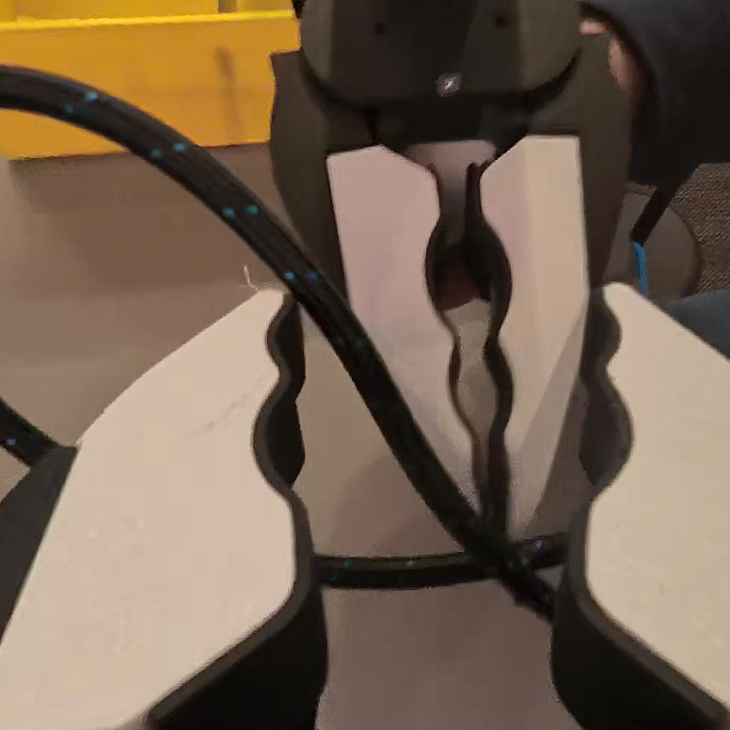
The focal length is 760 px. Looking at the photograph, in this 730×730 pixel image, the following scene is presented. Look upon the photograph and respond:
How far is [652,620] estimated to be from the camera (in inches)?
2.66

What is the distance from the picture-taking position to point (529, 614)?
1.135 ft

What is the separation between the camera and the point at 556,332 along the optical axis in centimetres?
17.1

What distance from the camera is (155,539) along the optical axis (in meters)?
0.081

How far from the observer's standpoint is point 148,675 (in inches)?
2.68

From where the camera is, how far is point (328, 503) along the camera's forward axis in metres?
0.369

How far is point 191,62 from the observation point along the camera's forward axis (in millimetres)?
374

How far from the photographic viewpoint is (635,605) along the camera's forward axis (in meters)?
0.069
